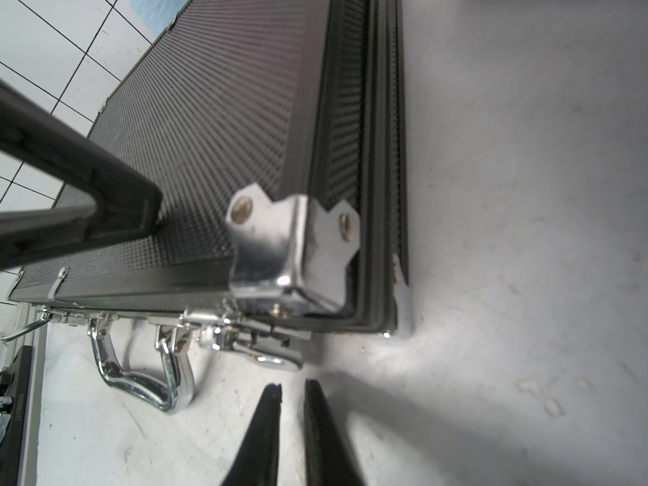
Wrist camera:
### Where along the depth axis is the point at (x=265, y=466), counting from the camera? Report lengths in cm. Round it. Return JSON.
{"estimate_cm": 6}

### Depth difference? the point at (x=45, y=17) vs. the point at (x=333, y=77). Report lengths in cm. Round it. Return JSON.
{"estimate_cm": 31}

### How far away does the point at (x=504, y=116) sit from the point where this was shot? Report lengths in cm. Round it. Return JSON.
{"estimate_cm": 10}

